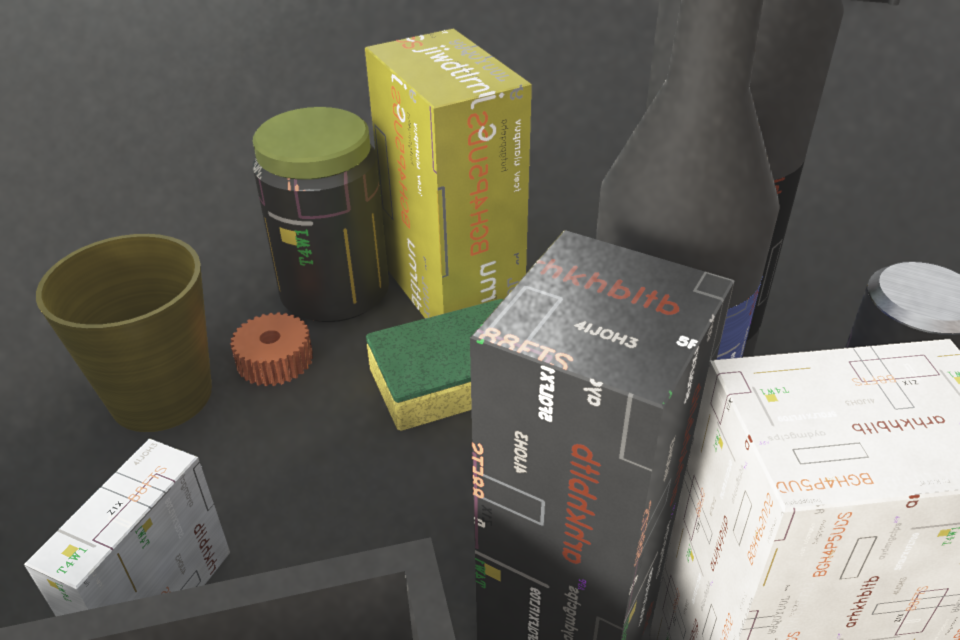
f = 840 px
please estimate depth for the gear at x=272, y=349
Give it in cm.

54.0 cm

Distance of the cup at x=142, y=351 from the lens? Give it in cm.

46.3 cm

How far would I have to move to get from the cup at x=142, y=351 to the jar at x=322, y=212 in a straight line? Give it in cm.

13.8 cm

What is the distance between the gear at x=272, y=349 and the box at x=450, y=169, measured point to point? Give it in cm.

16.5 cm

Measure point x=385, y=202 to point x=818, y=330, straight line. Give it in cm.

31.3 cm

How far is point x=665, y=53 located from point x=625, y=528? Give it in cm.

24.2 cm

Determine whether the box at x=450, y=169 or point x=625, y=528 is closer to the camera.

point x=625, y=528

